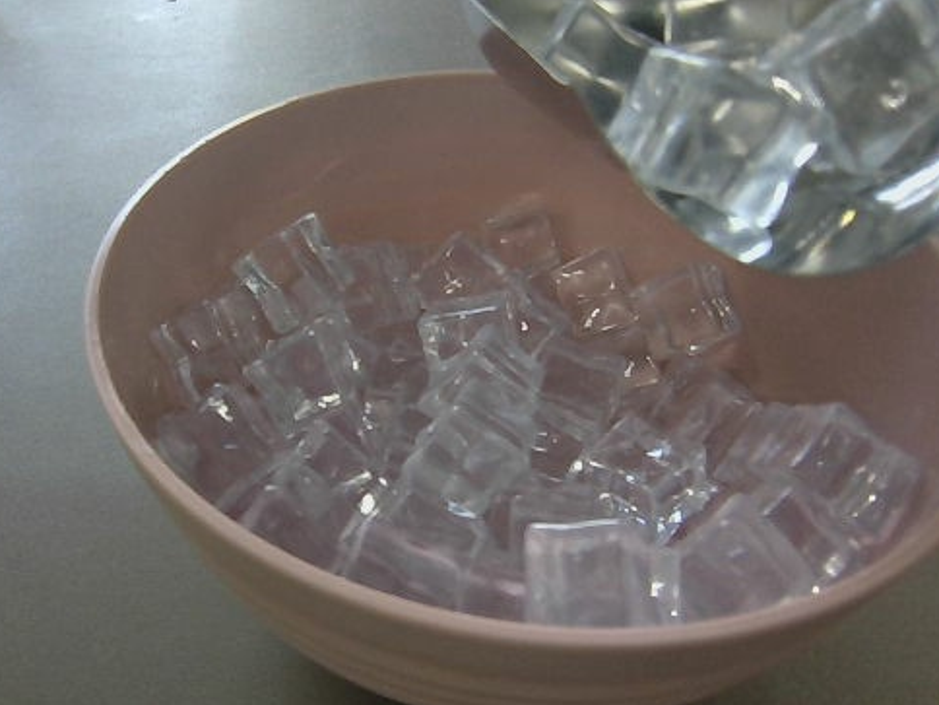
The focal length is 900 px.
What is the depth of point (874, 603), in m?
0.254
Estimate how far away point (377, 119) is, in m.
0.279
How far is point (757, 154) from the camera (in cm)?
15.9
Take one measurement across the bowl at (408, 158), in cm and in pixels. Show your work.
True size ≈ 17.7 cm
Edges: (103, 239), (907, 571)
Size in the image = √((907 - 103)² + (571 - 239)²) = 870 px
